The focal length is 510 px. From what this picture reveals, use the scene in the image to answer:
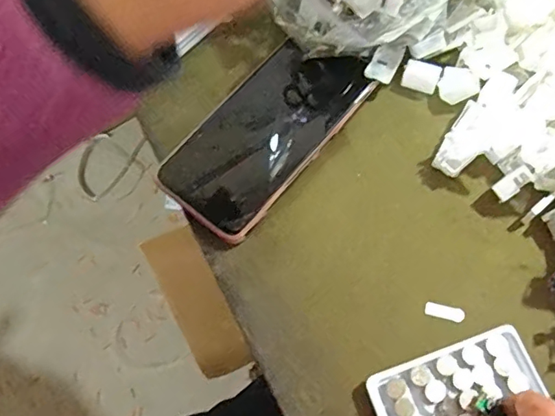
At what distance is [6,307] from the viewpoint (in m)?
1.111

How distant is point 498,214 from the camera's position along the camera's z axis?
33.3cm

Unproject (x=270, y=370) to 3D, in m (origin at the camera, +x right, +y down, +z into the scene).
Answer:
(-0.004, 0.097, 0.307)

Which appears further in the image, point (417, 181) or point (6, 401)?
point (6, 401)

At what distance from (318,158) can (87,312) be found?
87.8 cm

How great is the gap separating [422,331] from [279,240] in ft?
0.352

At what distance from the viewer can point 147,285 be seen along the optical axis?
109.2 cm

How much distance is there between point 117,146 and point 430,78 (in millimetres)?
980

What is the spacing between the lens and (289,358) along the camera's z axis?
1.015 ft

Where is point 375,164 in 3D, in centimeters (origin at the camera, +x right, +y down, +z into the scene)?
(6.9, -3.0, 35.4)

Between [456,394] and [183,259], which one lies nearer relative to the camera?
[456,394]

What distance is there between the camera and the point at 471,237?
330mm

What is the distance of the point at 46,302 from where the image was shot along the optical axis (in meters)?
1.108

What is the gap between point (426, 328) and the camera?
0.309 m

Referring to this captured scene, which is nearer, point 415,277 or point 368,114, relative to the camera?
point 415,277

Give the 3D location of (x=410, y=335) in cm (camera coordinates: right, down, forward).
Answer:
(8.2, 7.8, 30.8)

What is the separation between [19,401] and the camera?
1.032 meters

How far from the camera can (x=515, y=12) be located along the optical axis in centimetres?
33.6

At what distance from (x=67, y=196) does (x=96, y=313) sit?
281 mm

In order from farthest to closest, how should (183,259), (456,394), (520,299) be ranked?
(183,259)
(520,299)
(456,394)

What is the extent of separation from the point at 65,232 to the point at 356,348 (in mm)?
987

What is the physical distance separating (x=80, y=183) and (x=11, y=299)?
28.2 cm

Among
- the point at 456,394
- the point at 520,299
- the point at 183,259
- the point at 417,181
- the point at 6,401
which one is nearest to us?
the point at 456,394
